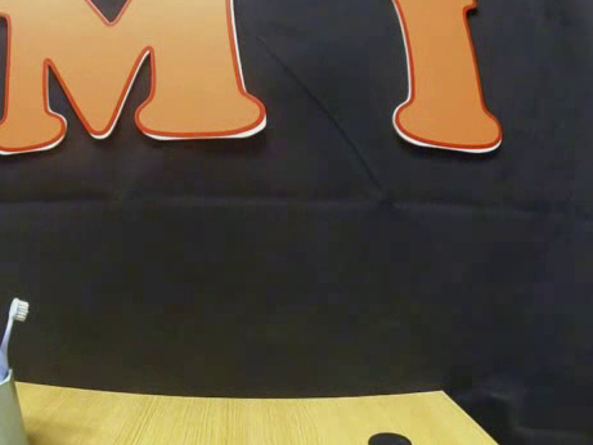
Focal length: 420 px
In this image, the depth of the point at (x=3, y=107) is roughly 441 mm.
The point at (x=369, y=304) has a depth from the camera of 519 mm.
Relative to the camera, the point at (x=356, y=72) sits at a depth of 484 mm.
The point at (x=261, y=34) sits 467 mm from the camera.
